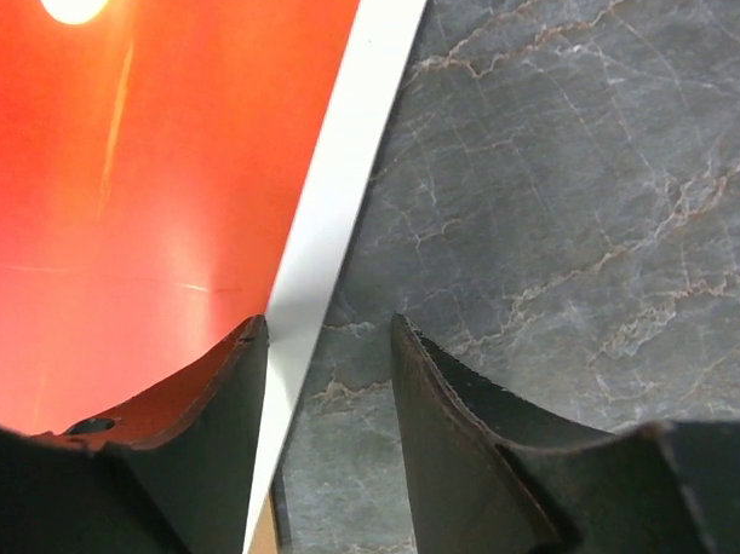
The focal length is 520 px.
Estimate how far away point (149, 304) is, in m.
0.16
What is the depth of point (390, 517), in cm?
16.3
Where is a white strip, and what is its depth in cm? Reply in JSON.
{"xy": [393, 0], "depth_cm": 13.8}
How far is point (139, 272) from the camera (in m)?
0.16
